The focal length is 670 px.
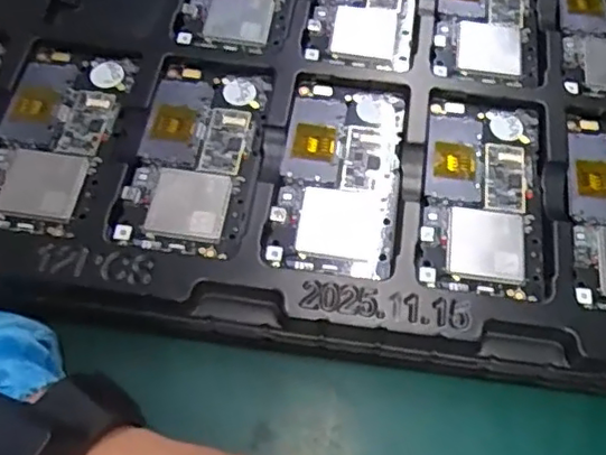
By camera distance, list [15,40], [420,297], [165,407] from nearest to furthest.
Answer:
[420,297] → [165,407] → [15,40]

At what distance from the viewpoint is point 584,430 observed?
0.354m

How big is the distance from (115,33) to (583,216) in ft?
1.007

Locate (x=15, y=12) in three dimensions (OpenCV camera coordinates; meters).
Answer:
(-0.185, -0.139, 0.435)

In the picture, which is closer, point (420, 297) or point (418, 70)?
point (420, 297)

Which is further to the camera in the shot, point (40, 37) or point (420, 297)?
point (40, 37)

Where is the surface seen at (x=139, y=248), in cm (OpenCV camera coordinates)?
(-8.6, 1.0, 36.3)

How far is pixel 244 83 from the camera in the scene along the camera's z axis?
0.413m

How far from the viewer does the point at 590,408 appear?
0.359 meters

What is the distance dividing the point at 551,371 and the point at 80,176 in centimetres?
27.6

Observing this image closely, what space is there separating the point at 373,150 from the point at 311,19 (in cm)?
10.6

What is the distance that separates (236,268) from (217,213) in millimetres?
38

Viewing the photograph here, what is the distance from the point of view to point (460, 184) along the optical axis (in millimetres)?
381

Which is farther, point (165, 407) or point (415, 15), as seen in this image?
point (415, 15)

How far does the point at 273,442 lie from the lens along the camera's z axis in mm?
375

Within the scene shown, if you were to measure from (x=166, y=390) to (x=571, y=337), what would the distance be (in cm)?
21.9

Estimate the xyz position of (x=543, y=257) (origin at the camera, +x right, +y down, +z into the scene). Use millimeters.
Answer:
(132, 16, 365)

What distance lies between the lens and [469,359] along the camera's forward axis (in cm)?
35.2

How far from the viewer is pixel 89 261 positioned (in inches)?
13.87

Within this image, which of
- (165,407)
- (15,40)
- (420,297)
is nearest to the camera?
(420,297)

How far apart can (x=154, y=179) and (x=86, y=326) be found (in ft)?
0.291

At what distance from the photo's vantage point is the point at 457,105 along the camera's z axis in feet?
1.344

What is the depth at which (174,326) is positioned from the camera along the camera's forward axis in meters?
0.372
